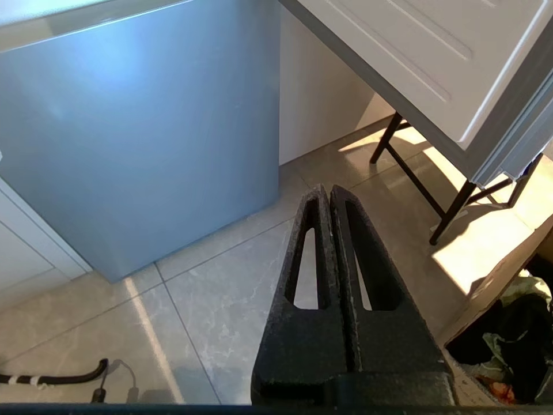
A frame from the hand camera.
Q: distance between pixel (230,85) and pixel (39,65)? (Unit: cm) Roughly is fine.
37 cm

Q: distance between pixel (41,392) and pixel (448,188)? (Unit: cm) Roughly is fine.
152 cm

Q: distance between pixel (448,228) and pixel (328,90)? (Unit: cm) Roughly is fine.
61 cm

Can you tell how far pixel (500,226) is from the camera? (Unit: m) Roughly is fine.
1.38 m

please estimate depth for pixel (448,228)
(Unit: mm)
1243 mm

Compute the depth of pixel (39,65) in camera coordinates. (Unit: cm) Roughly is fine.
63 cm

